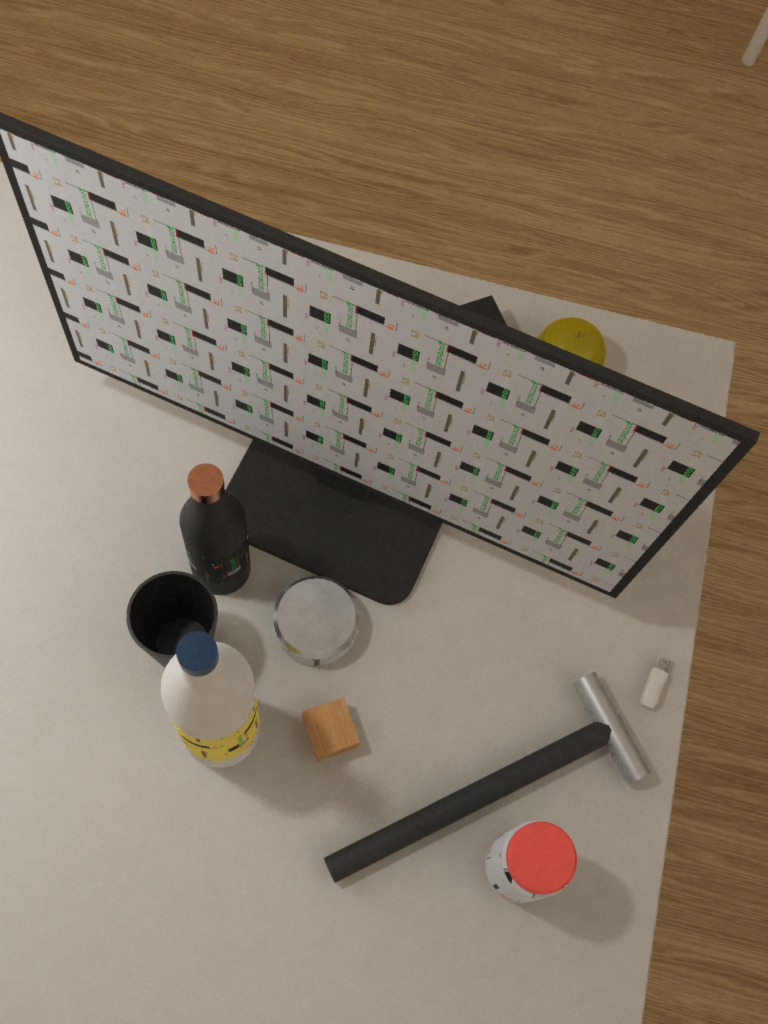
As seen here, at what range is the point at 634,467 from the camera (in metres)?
0.876

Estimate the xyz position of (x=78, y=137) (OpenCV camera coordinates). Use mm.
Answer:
(-592, -726, 2221)

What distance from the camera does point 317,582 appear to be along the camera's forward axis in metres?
1.137

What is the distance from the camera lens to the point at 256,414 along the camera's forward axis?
3.572 feet

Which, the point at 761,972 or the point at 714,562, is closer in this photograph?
the point at 761,972

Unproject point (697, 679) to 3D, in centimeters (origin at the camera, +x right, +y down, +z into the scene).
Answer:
(52.5, 28.1, 192.0)

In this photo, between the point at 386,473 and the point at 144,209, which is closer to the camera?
the point at 144,209

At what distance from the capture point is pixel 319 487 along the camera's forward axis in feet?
3.939

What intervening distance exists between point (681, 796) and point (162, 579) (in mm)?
1117

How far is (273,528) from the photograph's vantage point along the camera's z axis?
3.873ft

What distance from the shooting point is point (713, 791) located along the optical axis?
185.4 centimetres

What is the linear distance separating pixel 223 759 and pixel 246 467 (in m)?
0.311

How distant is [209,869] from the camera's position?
41.92 inches

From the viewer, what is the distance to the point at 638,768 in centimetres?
110.2

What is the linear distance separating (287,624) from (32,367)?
0.407m

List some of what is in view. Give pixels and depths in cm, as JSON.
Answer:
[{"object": "plug", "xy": [655, 683], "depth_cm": 114.7}, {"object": "hammer", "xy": [504, 782], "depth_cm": 108.9}]

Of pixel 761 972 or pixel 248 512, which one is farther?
pixel 761 972

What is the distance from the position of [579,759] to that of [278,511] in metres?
0.393
